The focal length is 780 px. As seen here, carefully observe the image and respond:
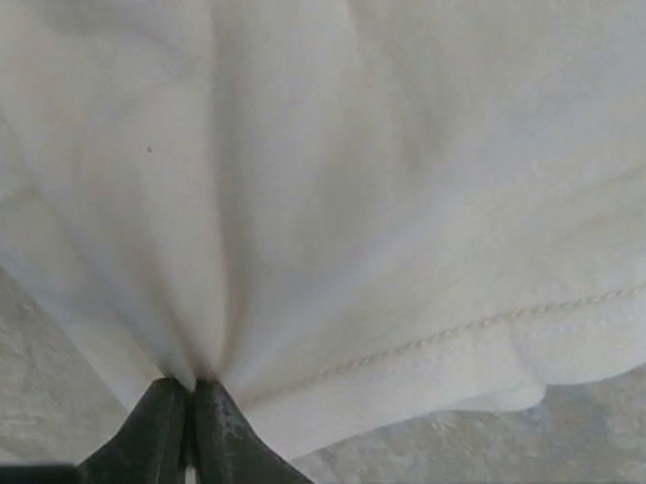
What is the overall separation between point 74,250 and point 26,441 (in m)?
0.064

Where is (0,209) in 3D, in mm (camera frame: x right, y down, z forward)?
(-60, -6, 140)

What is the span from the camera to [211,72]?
0.130 m

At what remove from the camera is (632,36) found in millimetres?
134

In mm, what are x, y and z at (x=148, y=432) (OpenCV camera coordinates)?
(-23, 25, 103)

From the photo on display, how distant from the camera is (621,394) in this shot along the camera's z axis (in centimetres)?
18.4

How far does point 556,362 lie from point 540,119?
5.3 centimetres

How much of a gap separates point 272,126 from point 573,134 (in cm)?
5.3

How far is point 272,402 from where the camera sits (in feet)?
0.558

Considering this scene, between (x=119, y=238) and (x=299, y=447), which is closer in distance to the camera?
(x=119, y=238)

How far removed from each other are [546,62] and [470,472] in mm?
104

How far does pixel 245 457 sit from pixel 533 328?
3.38 inches

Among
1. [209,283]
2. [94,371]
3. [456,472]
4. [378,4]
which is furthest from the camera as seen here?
[456,472]

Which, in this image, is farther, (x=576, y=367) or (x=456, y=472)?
(x=456, y=472)

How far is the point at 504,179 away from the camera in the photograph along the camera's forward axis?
14.8 centimetres

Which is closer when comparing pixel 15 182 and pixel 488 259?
pixel 15 182

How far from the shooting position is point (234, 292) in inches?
6.04

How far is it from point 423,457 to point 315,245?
0.230 feet

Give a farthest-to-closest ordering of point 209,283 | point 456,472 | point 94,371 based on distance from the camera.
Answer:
point 456,472, point 94,371, point 209,283

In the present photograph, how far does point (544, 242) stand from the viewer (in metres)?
0.158

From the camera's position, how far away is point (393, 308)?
0.532 ft

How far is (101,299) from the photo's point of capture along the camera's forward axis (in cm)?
15.0

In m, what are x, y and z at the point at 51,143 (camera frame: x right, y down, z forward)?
(-0.048, -0.017, 0.132)
